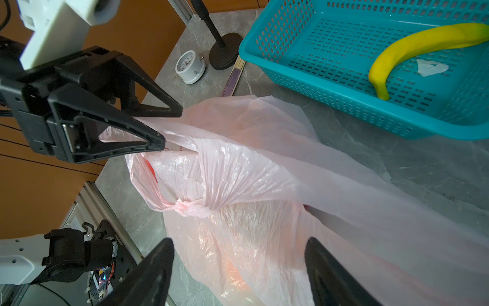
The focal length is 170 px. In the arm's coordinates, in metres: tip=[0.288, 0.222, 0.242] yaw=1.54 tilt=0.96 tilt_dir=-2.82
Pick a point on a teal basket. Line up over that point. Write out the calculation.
Teal basket: at (314, 43)
Going straight down, the gripper lands at: (297, 233)
Error right in the image ≈ 0.089 m
Error up in the image ≈ 0.362 m
Image right, in the arm's axes = (cos(yaw), sin(yaw)) = (cos(1.54), sin(1.54)) = (0.031, 1.000)
Image up, in the arm's axes = (-sin(yaw), cos(yaw)) = (-1.000, 0.031)
Move = error right * image right + error up * image up = 0.089 * (0.031, 1.000) + 0.362 * (-1.000, 0.031) = (-0.359, 0.100) m
Target = tip + move = (0.288, 0.222) + (-0.359, 0.100) = (-0.071, 0.322) m
Distance to move = sqrt((-0.359)^2 + 0.100^2) = 0.373 m
Lined up before the move (within 0.02 m)? 0.373 >= 0.02, so no
